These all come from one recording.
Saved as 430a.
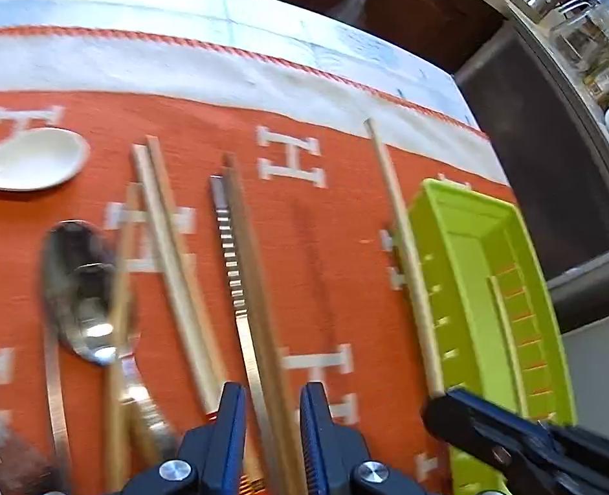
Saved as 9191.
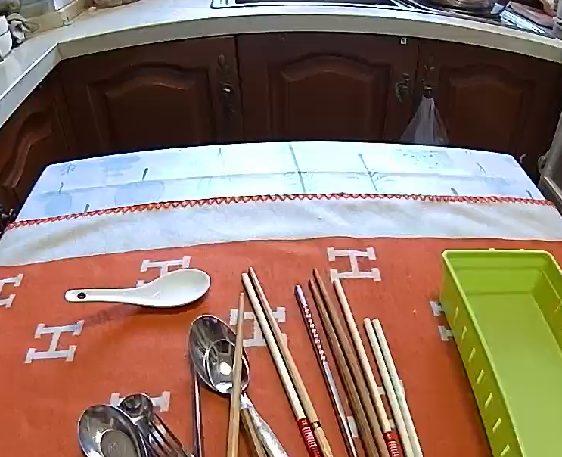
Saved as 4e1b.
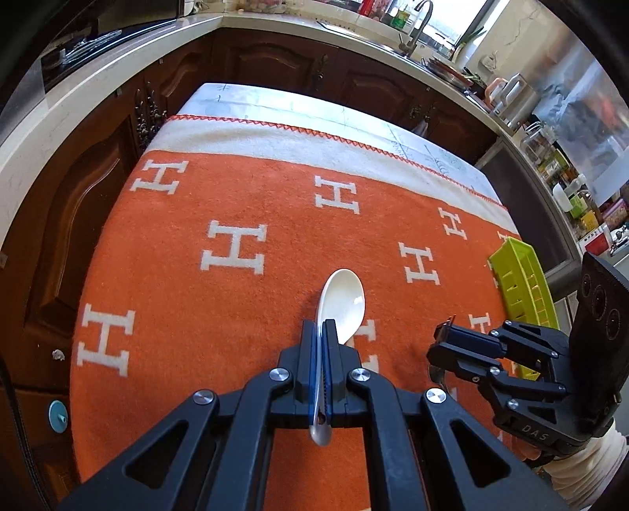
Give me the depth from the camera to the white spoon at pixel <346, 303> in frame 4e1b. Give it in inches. 6.3 inches
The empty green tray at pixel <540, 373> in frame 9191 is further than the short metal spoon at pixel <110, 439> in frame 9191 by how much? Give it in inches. 2.0 inches
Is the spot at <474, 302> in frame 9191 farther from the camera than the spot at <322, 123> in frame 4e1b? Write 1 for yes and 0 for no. 1
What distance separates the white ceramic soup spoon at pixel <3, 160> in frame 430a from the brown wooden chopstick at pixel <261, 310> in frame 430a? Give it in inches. 6.4 inches
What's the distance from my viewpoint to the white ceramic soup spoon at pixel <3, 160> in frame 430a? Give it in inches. 6.4 inches
